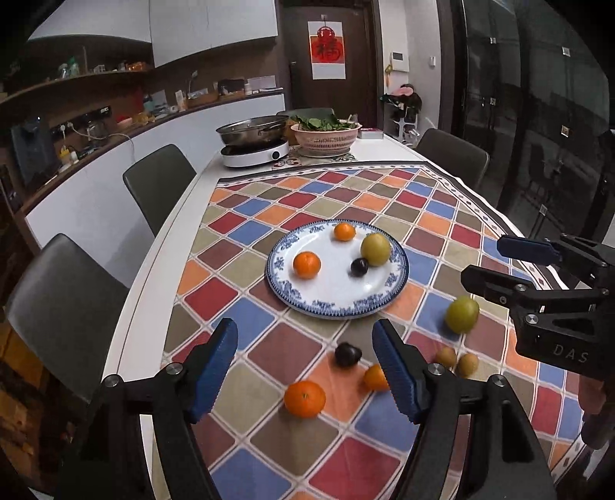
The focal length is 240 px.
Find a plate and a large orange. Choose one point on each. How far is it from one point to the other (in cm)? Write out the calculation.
Plate: pixel (336, 294), depth ≈ 32.2 cm
Large orange: pixel (304, 398), depth ≈ 19.4 cm
Gap across the image ≈ 9.3 cm
Depth gap = 32.2 − 19.4 = 12.8 cm
Distance = √(gap across the image² + depth gap²) = √(9.3² + 12.8²) = 15.8 cm
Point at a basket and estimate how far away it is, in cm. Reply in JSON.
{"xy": [336, 141], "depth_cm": 68.7}
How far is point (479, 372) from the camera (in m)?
0.21
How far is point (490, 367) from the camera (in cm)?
20.8
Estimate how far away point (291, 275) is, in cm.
34.9
